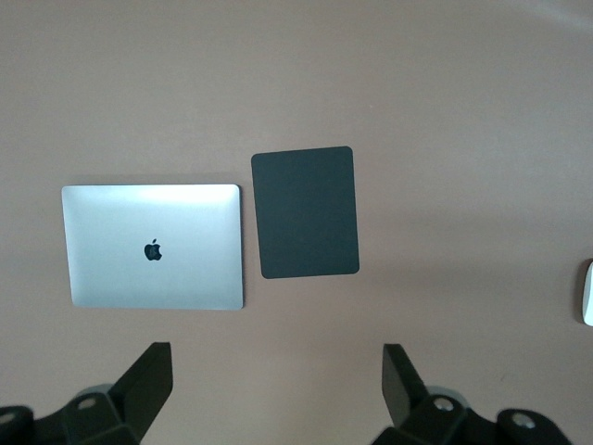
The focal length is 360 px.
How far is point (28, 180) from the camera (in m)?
0.610
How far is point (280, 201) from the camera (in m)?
0.590
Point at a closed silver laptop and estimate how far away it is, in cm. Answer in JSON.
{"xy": [152, 247], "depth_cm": 60.4}
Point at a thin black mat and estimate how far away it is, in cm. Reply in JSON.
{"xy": [306, 211], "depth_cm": 59.0}
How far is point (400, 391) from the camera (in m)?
0.122
